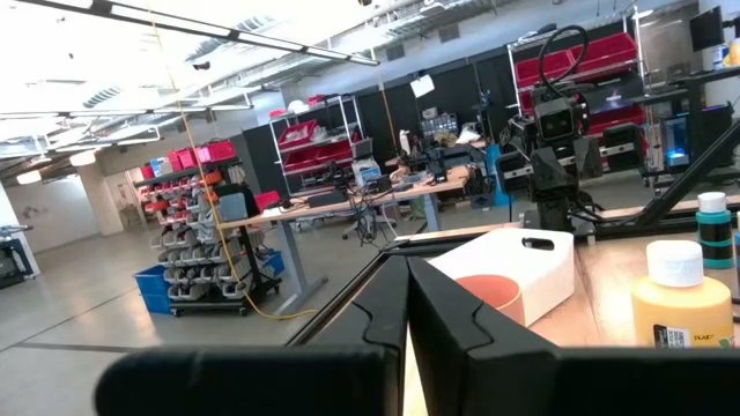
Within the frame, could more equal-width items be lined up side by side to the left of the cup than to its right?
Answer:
Yes.
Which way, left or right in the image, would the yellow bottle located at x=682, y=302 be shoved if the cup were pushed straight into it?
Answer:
Right.
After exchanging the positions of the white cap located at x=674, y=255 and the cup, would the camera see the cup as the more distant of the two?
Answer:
No.
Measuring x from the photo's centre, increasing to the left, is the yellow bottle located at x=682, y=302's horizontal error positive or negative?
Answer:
Negative.
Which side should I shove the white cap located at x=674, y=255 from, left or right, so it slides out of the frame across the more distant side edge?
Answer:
Right.
